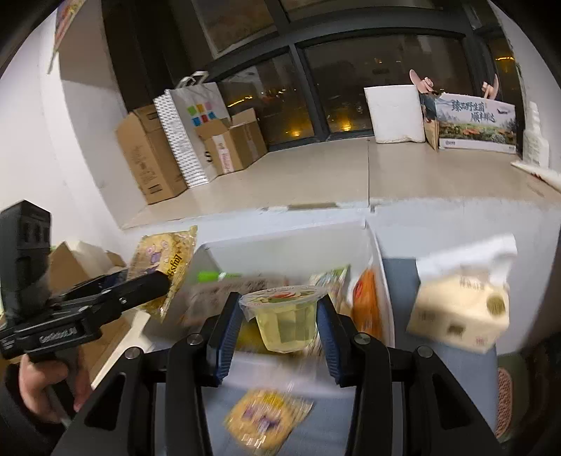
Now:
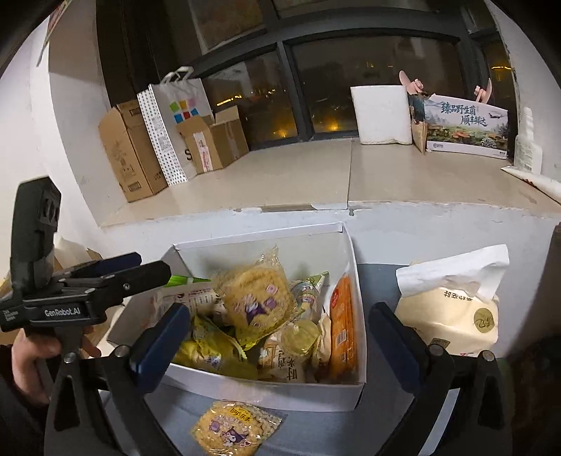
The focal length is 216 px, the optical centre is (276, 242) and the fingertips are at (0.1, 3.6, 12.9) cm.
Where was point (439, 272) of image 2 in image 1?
[454, 261]
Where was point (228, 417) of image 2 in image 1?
[261, 406]
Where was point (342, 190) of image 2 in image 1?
[363, 188]
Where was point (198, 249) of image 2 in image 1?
[227, 247]
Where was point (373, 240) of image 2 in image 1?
[394, 234]
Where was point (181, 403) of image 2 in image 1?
[215, 396]
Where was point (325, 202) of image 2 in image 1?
[348, 200]
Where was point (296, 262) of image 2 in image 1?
[321, 256]
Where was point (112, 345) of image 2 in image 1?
[146, 341]
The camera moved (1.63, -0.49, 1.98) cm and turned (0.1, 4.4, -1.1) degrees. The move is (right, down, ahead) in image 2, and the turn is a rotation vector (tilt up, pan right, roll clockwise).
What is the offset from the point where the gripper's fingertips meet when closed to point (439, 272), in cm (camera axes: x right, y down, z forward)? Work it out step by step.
Match in image 1: (454, 261)
Lens distortion: too large to triangulate
Depth ≈ 15.7 cm
Right of the camera ≈ 15.1 cm
Down from the camera ≈ 2.7 cm
From the fingertips = (right, down, depth) − fingertips = (15.1, 2.7, 15.7) − (0.1, 3.6, 12.9) = (15.0, -0.9, 2.8) cm
Would closing now pinch that exact spot? no
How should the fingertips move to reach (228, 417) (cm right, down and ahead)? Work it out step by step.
Match in image 1: (261, 406)
Lens distortion: too large to triangulate
Depth ≈ 18.2 cm
Right of the camera ≈ -5.4 cm
Down from the camera ≈ 19.9 cm
From the fingertips = (right, down, depth) − fingertips = (-5.4, 19.9, 18.2) − (0.1, 3.6, 12.9) = (-5.5, 16.3, 5.3) cm
Would closing now pinch that exact spot? no
